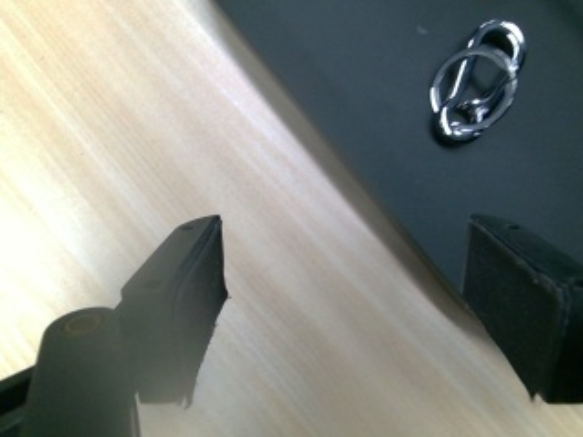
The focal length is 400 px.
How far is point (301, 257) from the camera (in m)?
0.161
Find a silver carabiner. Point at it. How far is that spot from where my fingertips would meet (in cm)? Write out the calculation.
Where the fingertips would meet: at (340, 241), depth ≈ 11.2 cm
Silver carabiner: at (480, 111), depth ≈ 15.5 cm
Forward = object depth - fingertip depth = 15.5 - 11.2 = 4.3 cm
Right of the fingertips ≈ 5.8 cm
Down from the fingertips ≈ -4.8 cm
Distance = √(forward² + right² + down²) = √(4.3² + 5.8² + (-4.8)²) = 8.7 cm
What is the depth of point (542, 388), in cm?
7.1
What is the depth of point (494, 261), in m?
0.085
